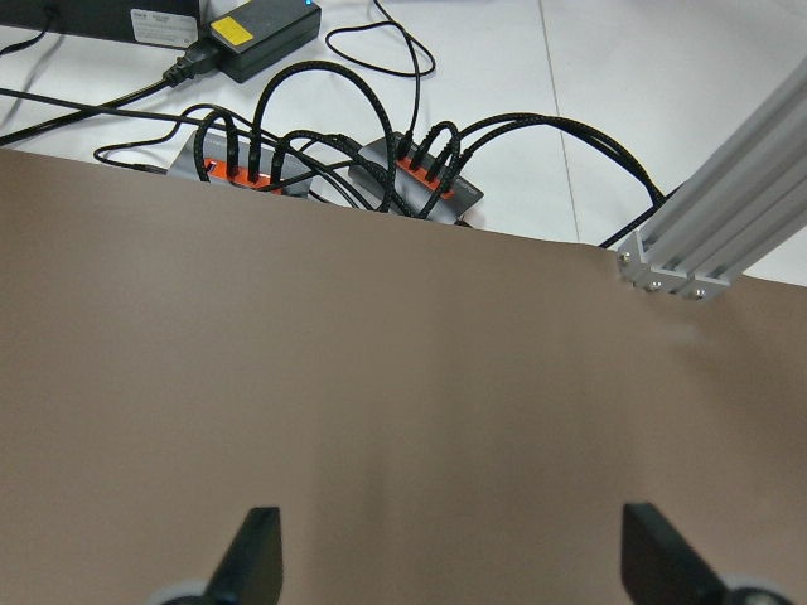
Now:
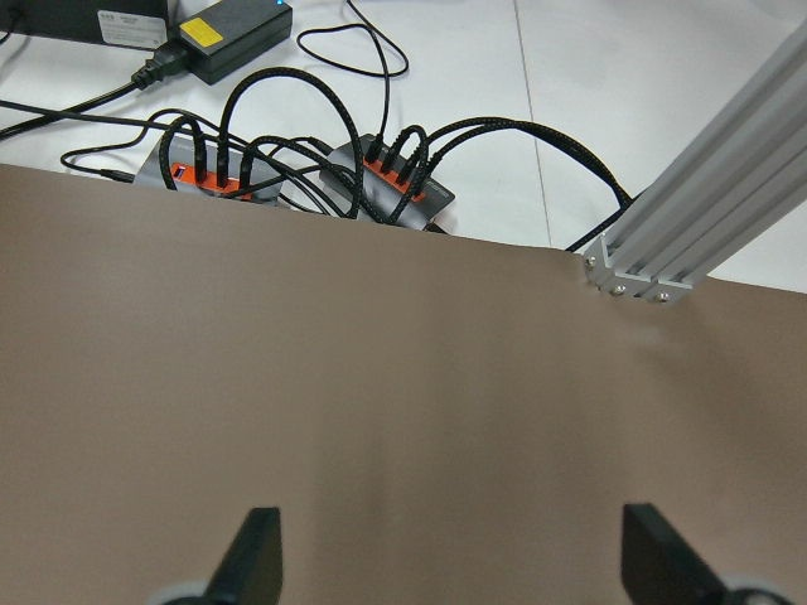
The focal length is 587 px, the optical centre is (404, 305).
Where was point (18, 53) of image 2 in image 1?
[51, 51]
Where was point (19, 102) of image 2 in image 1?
[55, 97]
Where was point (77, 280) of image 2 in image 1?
[112, 269]
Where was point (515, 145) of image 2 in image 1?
[544, 143]
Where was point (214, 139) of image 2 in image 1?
[247, 134]
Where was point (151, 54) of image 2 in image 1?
[182, 53]
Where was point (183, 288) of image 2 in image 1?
[216, 278]
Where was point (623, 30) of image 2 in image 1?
[650, 32]
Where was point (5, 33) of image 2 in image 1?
[40, 32]
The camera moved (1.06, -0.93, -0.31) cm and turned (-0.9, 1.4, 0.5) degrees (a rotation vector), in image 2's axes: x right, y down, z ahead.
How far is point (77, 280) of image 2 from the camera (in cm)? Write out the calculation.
In image 1: (112, 269)
Lens distortion: small
Corrected for the turn = (112, 269) rotated by (0.9, -1.4, -0.5) degrees = (93, 262)
Disparity in y = 262 - 280 = -18 px
Pixels from centre = 262 - 305 = -43 px
Depth = (focal length * move down - pixels from centre * move ahead) / disparity = (587 * (-0.93) - (-43) * (-0.31)) / (-18) = (-545.91 - 13.33) / (-18) = -559.24 / (-18) = 31.1 cm
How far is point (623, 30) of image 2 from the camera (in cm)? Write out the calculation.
In image 1: (650, 32)
Lens distortion: small
Corrected for the turn = (650, 32) rotated by (0.9, -1.4, -0.5) degrees = (633, 21)
Disparity in x = 633 - 623 = 10 px
Pixels from centre = 633 - 404 = 229 px
Depth = (focal length * move right - pixels from centre * move ahead) / disparity = (587 * 1.06 - 229 * (-0.31)) / 10 = (622.22 - (-70.99)) / 10 = 693.21 / 10 = 69.3 cm
